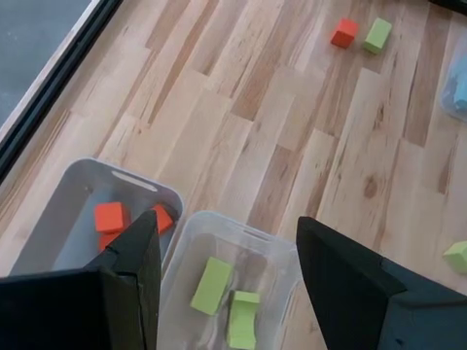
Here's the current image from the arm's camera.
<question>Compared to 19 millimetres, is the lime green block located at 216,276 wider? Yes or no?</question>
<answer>yes</answer>
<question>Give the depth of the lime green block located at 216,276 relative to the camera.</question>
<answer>384 millimetres</answer>
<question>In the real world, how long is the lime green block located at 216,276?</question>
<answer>63 millimetres</answer>
